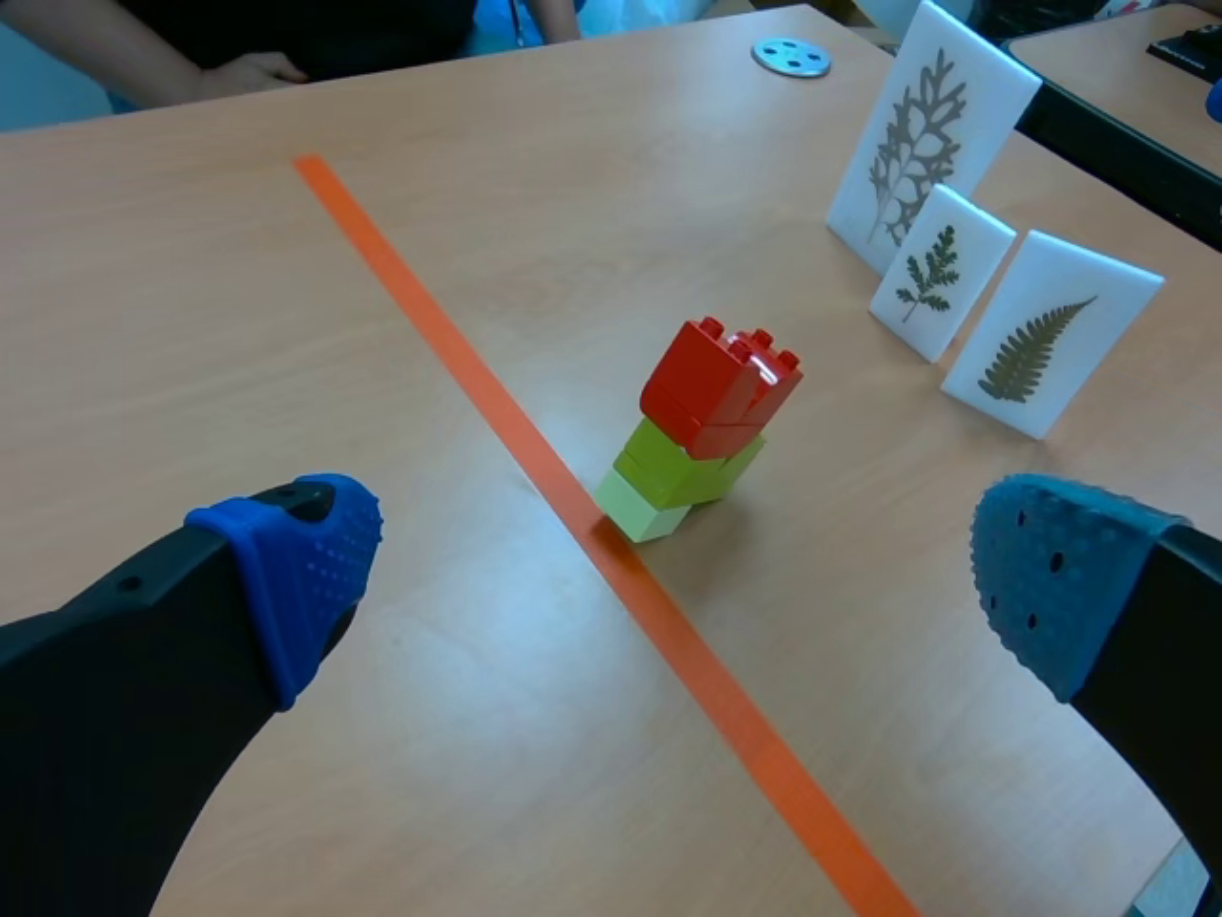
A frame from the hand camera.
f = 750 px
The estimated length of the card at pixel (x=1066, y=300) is eleven centimetres.
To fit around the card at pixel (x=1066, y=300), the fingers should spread six centimetres.
